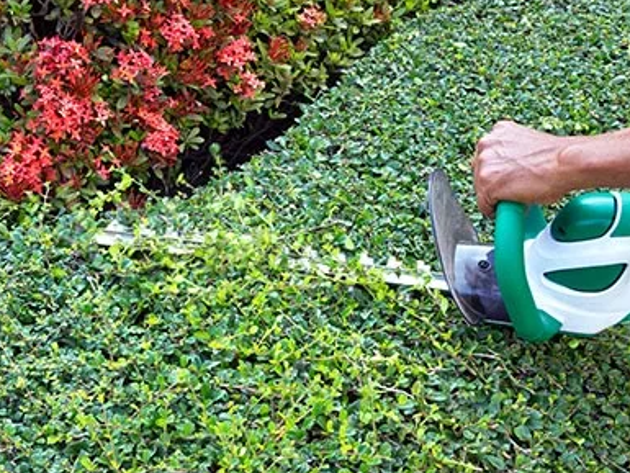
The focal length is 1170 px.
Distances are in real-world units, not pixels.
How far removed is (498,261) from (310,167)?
95cm

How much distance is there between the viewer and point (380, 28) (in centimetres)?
388

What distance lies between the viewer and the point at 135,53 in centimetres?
294

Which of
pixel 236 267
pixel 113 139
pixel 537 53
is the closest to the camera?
pixel 236 267

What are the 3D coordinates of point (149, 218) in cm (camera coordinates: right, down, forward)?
(-36, -4, 255)

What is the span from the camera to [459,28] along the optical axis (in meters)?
3.77

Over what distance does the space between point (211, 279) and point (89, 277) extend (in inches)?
9.8

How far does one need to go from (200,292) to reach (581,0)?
223 cm

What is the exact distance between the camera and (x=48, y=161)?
9.11 feet

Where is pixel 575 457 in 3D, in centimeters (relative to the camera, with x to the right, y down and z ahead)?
(48, 40, 217)

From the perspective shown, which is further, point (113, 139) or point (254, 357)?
point (113, 139)

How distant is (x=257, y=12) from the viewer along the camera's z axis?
335 centimetres

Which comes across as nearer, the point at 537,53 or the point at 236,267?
the point at 236,267

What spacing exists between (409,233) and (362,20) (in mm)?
1251

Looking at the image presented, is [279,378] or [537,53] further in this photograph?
[537,53]

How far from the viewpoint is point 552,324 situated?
7.27 feet

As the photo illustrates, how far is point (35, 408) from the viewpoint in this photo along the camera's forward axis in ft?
6.70

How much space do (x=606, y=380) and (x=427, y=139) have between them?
0.94 meters

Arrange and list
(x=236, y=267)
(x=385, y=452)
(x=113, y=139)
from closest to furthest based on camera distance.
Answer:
1. (x=385, y=452)
2. (x=236, y=267)
3. (x=113, y=139)

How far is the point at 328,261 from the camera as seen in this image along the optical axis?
242 cm

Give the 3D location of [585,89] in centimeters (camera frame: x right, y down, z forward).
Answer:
(77, -42, 339)

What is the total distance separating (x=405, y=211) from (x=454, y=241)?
1.47ft

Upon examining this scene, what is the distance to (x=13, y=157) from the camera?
276cm
